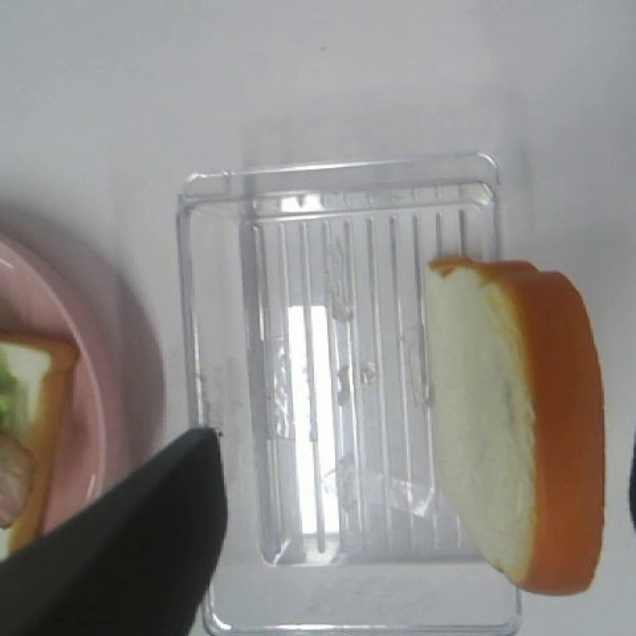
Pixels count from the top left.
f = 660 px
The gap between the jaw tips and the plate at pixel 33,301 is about 27.8 centimetres.
